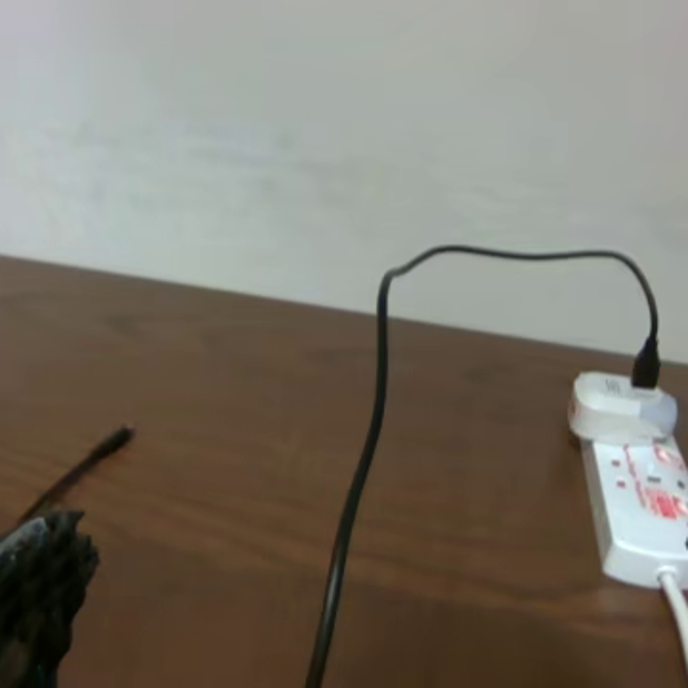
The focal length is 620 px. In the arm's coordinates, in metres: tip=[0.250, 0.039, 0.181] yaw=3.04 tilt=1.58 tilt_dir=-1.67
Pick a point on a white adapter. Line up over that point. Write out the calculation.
White adapter: at (620, 413)
Spot straight below the gripper: below the image
Offset right in the image ~ 0.168 m
Offset up in the image ~ 0.290 m
Image right, in the arm's axes = (cos(yaw), sin(yaw)) = (cos(3.04), sin(3.04)) = (-0.995, 0.101)
Image up, in the arm's axes = (-sin(yaw), cos(yaw)) = (-0.101, -0.995)
Move = offset right * image right + offset up * image up = 0.168 * (-0.995, 0.101) + 0.290 * (-0.101, -0.995) = (-0.196, -0.272) m
Goal = tip + move = (0.250, 0.039) + (-0.196, -0.272) = (0.054, -0.233) m
Distance to move = sqrt((-0.196)**2 + (-0.272)**2) = 0.335 m
Lined up already (within 0.02 m)? 0.335 >= 0.02, so no
